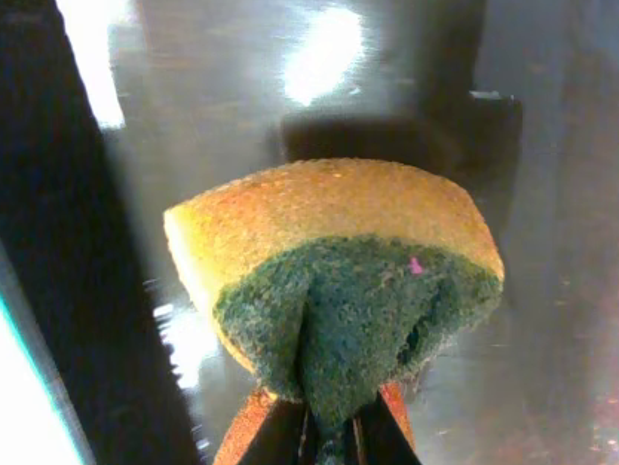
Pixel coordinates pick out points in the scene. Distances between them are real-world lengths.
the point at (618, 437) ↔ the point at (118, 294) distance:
6 inches.
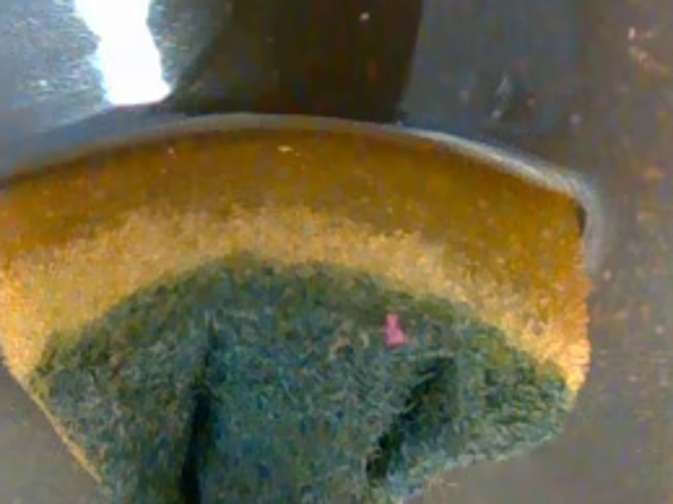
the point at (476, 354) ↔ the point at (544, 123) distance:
1 inch.
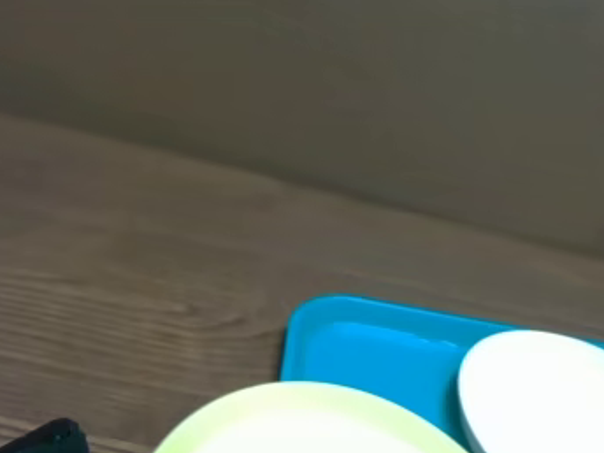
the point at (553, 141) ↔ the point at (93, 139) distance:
19 inches.
